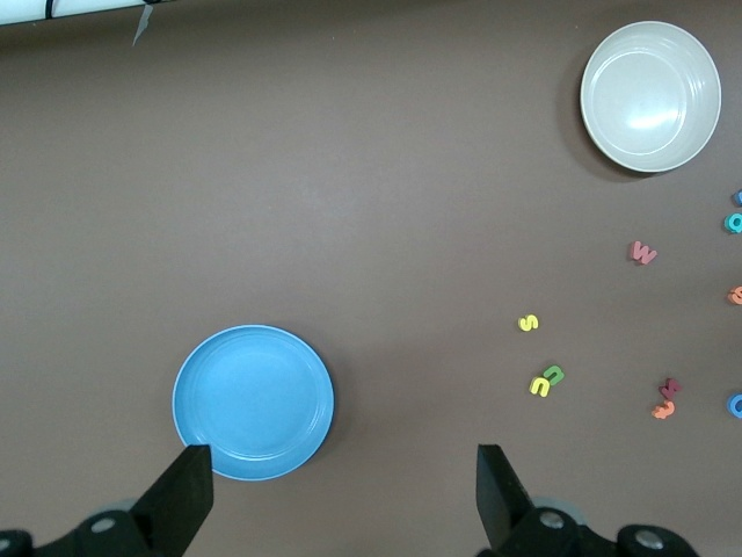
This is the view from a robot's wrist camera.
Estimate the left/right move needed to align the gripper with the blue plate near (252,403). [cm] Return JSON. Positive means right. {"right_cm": -14.8}
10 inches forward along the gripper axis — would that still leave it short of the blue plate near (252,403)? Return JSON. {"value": true}
